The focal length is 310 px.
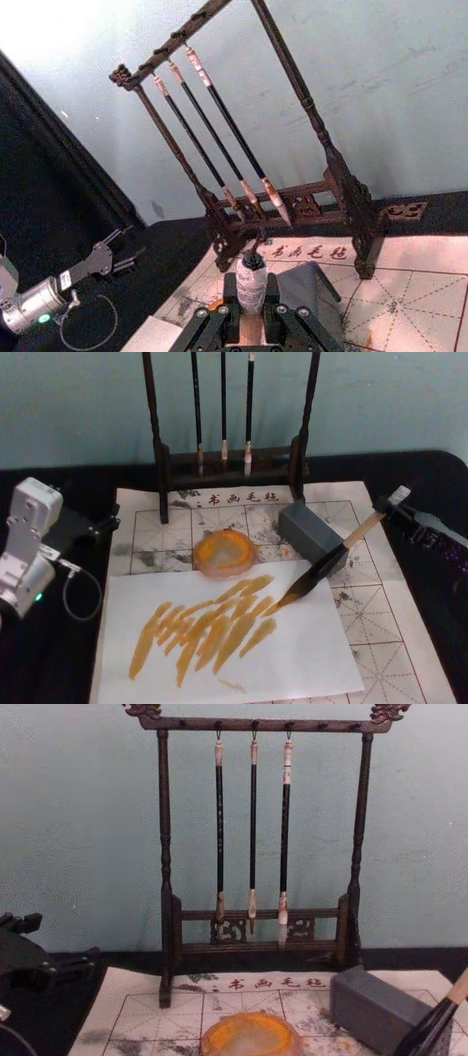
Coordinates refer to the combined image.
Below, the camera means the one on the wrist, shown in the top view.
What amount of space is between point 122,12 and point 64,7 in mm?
192

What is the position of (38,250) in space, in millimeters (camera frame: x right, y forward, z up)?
(-593, 936, -225)

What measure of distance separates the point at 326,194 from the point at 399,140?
0.509 feet

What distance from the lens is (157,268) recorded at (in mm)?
717

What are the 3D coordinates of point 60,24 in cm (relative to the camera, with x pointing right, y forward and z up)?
(-40.1, 72.3, 34.7)

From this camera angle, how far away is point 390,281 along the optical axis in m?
0.330

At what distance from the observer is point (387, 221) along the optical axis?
40.6 cm

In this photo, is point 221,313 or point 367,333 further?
point 367,333

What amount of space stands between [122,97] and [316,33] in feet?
1.695

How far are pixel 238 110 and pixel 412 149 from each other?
0.920 ft

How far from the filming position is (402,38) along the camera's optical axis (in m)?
0.344

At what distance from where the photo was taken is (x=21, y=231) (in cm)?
91.9

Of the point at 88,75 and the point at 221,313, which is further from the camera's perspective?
the point at 88,75

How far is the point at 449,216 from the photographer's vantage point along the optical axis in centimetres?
36.4

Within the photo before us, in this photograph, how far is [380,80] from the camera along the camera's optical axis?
1.255ft

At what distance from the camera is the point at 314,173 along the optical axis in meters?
0.532

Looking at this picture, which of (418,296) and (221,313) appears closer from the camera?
(221,313)

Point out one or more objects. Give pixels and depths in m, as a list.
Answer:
- whitish end cap (252,286): 0.131 m
